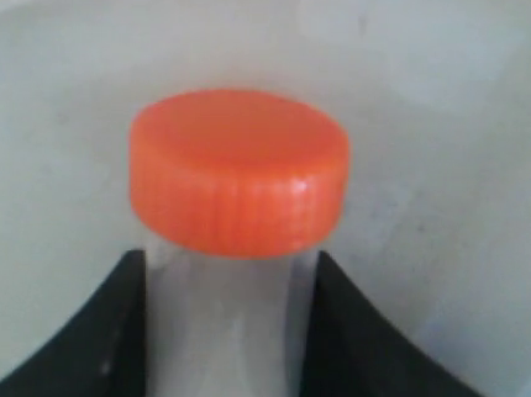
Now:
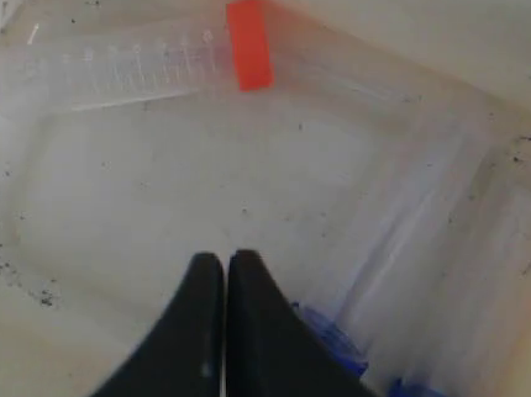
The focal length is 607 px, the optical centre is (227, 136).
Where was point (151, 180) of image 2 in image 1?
[59, 169]
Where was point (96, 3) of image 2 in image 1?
out of view
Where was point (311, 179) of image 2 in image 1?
[374, 135]
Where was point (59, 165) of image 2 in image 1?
out of view
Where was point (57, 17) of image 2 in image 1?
out of view
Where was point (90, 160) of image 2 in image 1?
out of view
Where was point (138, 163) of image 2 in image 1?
[28, 140]
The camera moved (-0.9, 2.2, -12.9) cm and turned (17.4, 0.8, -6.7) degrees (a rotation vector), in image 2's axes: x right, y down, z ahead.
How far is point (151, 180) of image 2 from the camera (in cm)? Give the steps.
Same point in image 1: (59, 169)
Lens distortion: small
Corrected for the turn = (59, 169) rotated by (-17.4, -0.8, 6.7) degrees = (25, 341)
Parallax in y = 341 - 180 = 161 px
Pixels from centre = 341 - 136 = 205 px
Depth = (focal length * move down - pixels from centre * move ahead) / parallax = (607 * 2.2 - 205 * (-12.9)) / 161 = (1335.4 - (-2644.5)) / 161 = 3979.9 / 161 = 24.7 cm
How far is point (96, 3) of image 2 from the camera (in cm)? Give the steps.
Same point in image 1: out of view, so can't triangulate
Depth by eye ≈ 24.5 cm
